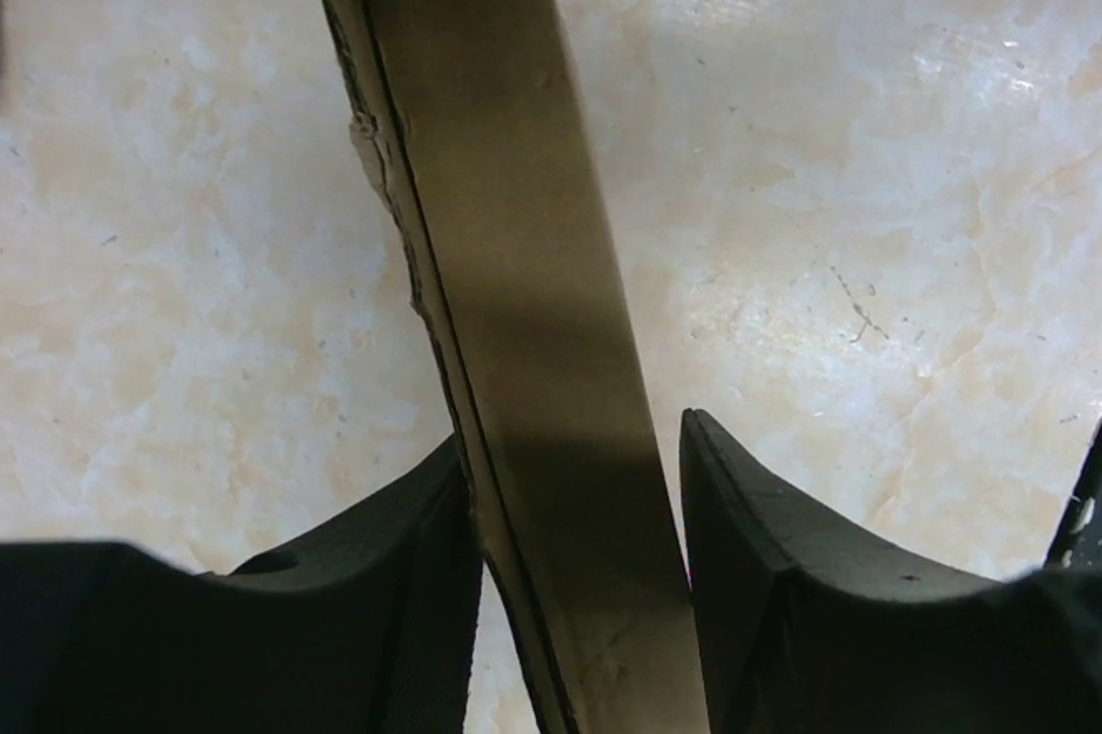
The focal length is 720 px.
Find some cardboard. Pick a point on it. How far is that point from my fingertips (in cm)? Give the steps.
Where the fingertips would meet: at (591, 428), depth ≈ 14.9 cm
Cardboard: at (448, 39), depth ≈ 10.5 cm
Forward = object depth - fingertip depth = 10.5 - 14.9 = -4.4 cm
Right of the fingertips ≈ -2.1 cm
Down from the fingertips ≈ -6.3 cm
Total distance = √(forward² + right² + down²) = √((-4.4)² + (-2.1)² + (-6.3)²) = 8.0 cm
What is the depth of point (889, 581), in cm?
7.0
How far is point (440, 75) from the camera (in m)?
0.107
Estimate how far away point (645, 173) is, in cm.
24.5
